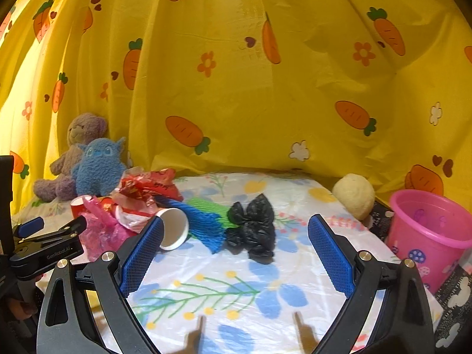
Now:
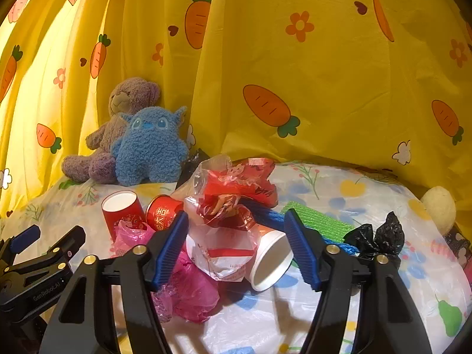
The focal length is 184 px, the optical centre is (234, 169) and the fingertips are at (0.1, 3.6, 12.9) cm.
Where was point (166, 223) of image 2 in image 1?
[109, 212]
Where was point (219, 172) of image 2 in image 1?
[133, 176]
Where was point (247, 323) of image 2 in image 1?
[156, 269]
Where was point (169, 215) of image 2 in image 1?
[110, 206]
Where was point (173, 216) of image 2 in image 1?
[113, 207]
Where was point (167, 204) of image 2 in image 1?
[109, 201]
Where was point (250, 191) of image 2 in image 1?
[151, 185]
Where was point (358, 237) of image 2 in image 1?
[232, 212]
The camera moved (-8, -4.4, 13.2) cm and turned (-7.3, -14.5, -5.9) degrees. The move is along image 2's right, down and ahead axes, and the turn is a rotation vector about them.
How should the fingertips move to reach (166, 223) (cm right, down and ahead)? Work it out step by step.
In image 1: (109, 212)
Lens distortion: too large to triangulate
Estimated depth ≈ 20.3 cm
Right of the camera ≈ -8.2 cm
Down from the camera ≈ 6.6 cm
Offset = (right, down, depth) - fingertips = (-8.2, 6.6, 20.3) - (0.1, 3.6, 12.9) = (-8.3, 3.0, 7.4) cm
Would closing now pinch that exact spot? no
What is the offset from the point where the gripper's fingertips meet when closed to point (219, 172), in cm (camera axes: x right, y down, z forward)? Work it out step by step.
In image 1: (133, 176)
Lens distortion: too large to triangulate
Estimated depth ≈ 18.3 cm
Right of the camera = (x - centre x) × depth / focal length = (219 - 234) × 18.3 / 184 = -1.5 cm
Down from the camera = (y - centre y) × depth / focal length = (172 - 169) × 18.3 / 184 = 0.3 cm
Offset = (right, down, depth) - fingertips = (-1.5, 0.3, 18.3) - (0.1, 3.6, 12.9) = (-1.6, -3.3, 5.4) cm
Would closing now pinch that exact spot? no
